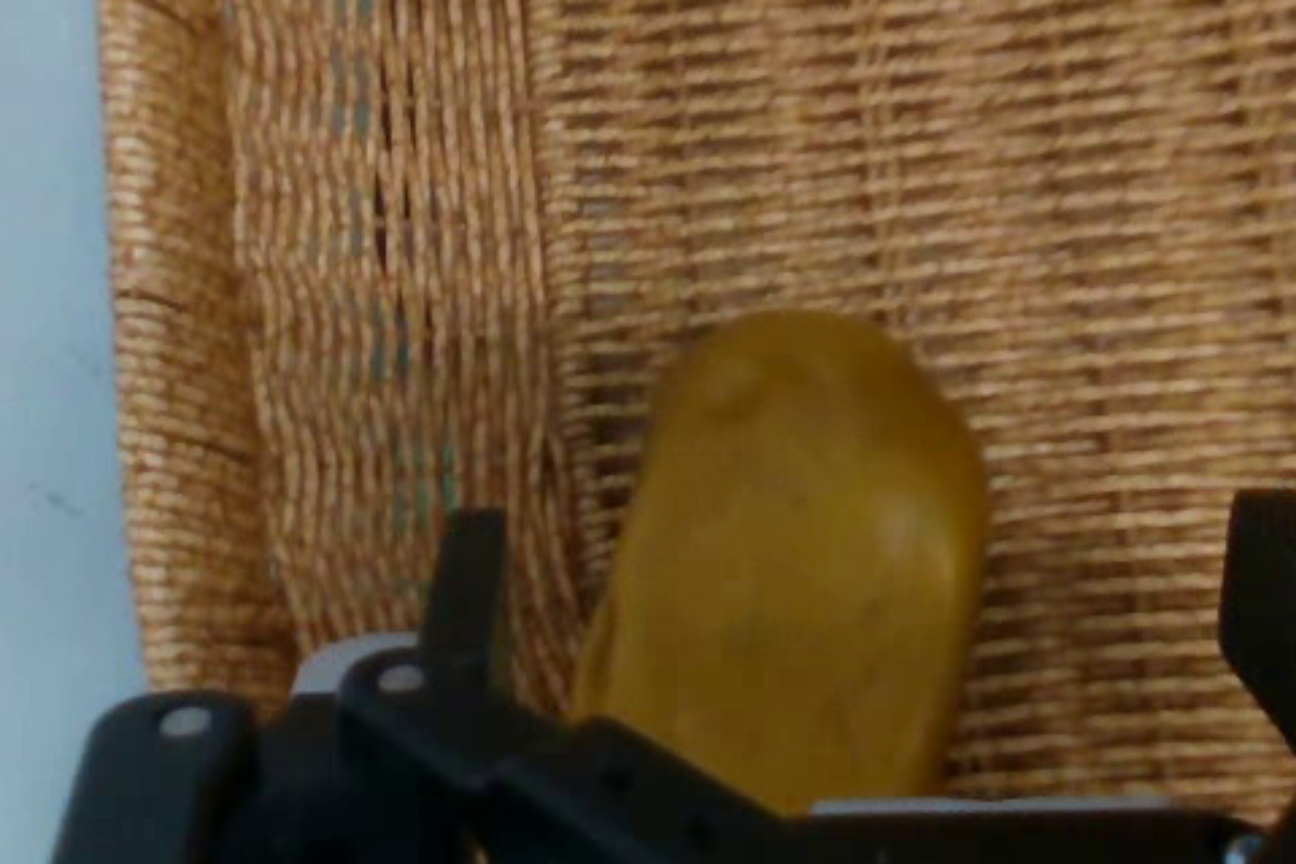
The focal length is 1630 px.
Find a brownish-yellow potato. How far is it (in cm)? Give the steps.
Pixel: (795, 557)
Edge pixels: (626, 512), (977, 609)
Span in pixels = √((977 - 626)² + (609 - 512)²) = 364 px
Physical span ≈ 4.9 cm
Distance = focal length · physical span / span in pixels = 1630 · 4.9 / 364 = 21.9 cm
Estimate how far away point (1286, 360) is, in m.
0.249
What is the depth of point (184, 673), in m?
0.221
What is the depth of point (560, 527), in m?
0.272
